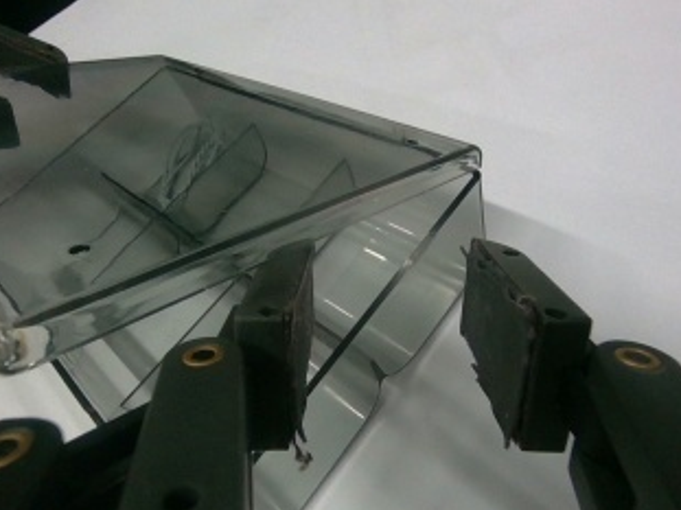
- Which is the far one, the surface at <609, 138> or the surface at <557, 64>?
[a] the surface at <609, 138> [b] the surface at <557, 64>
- [b] the surface at <557, 64>
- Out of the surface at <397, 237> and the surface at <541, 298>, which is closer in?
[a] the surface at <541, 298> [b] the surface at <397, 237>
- [a] the surface at <541, 298>
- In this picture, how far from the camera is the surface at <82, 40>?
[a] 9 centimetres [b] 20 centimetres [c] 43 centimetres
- [c] 43 centimetres
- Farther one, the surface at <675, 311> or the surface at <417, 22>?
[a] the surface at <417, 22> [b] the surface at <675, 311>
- [a] the surface at <417, 22>
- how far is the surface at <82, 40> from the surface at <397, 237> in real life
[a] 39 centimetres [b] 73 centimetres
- [a] 39 centimetres
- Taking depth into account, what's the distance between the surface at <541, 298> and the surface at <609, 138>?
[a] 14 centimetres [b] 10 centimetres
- [a] 14 centimetres
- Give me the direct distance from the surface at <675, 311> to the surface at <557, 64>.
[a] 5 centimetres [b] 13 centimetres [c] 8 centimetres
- [b] 13 centimetres
